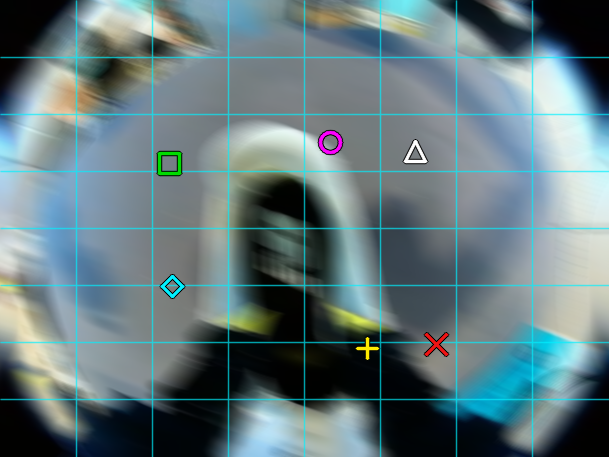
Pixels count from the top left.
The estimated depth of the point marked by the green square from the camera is 175 mm.
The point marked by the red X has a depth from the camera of 179 mm.
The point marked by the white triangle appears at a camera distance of 178 mm.
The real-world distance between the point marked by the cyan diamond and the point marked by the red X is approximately 312 mm.
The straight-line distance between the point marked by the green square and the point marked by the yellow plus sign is 237 mm.
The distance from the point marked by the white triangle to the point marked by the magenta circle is 93 mm.
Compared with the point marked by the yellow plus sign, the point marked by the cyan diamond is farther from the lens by 103 mm.
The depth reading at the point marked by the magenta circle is 177 mm.
